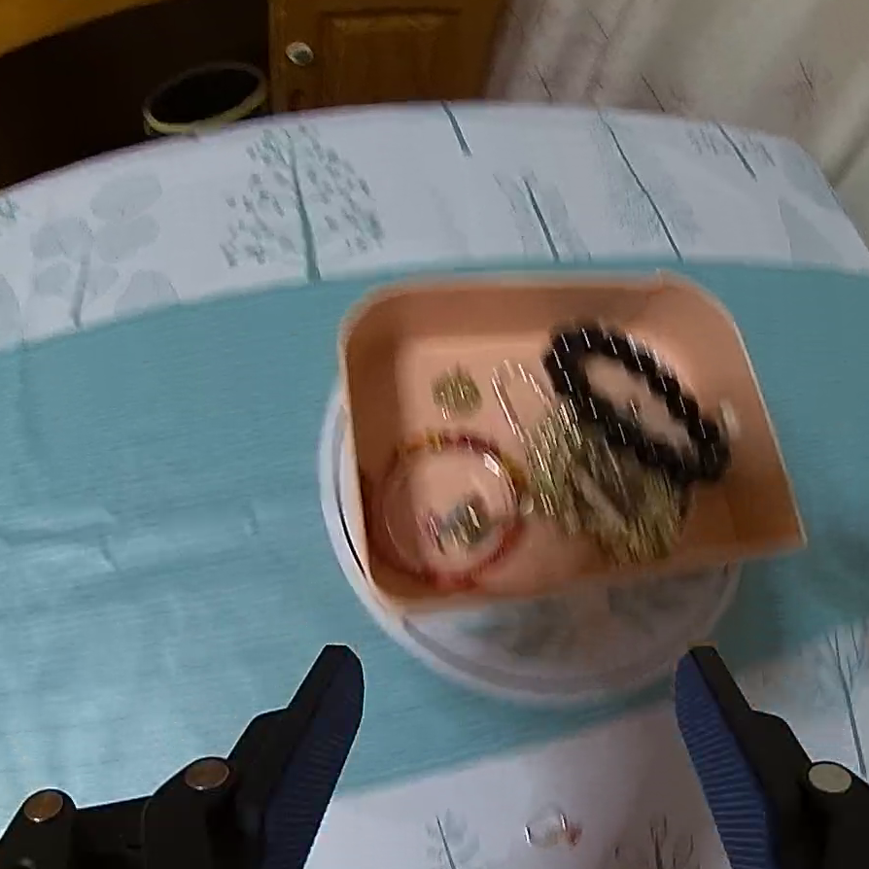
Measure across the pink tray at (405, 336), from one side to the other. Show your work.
True span ≈ 13.2 cm
Edge pixels: (538, 275), (586, 582)
Apparent span = √((586 − 538)² + (582 − 275)²) = 311 px
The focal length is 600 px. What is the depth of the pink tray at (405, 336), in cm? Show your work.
Distance = focal length × true span / apparent span = 600 × 13.2 / 311 = 25.5 cm
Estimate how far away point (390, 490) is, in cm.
24.0
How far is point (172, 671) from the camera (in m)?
0.203
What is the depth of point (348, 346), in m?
0.211
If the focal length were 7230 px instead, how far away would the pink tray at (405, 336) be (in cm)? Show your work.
Distance = focal length × true span / apparent span = 7230 × 13.2 / 311 = 306.9 cm
